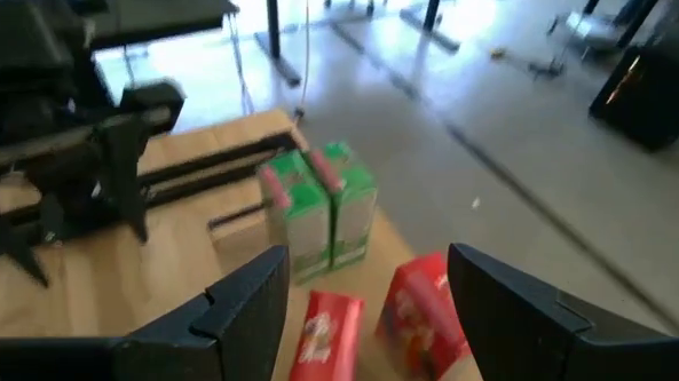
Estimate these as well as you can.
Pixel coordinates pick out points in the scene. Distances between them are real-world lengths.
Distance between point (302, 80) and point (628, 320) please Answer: Just about 2.62 m.
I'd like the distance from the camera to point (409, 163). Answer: Approximately 2.05 m.
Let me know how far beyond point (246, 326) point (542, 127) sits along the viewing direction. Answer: That's about 2.25 m.
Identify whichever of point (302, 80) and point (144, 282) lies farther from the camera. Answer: I'd go with point (302, 80).
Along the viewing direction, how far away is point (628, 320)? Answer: About 0.06 m from the camera.
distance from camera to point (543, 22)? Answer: The camera is 3.38 m from point (543, 22).
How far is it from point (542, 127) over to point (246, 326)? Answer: Around 2.63 m.
